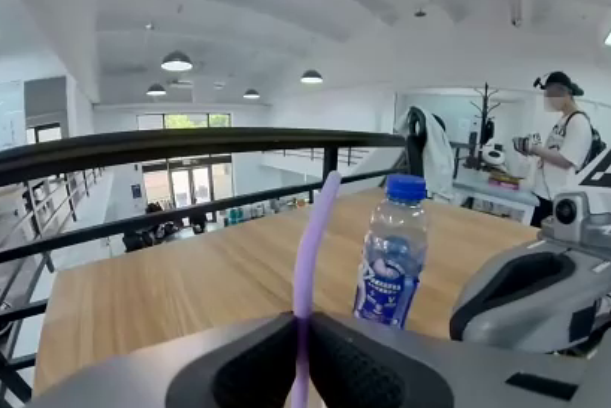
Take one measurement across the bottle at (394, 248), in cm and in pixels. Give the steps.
Real span ~ 6.3 cm
Opposite edges: (364, 241), (424, 256)
Span in pixels = sqrt((424 - 364)**2 + (256 - 241)**2) = 62 px
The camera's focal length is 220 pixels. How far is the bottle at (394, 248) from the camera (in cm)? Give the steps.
Distance = focal length * real span / span in pixels = 220 * 6.3 / 62 = 22.4 cm
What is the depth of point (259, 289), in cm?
38.4
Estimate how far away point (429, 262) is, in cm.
46.3
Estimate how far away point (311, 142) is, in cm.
92.1
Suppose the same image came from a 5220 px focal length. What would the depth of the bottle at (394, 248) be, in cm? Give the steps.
Distance = focal length * real span / span in pixels = 5220 * 6.3 / 62 = 530.4 cm
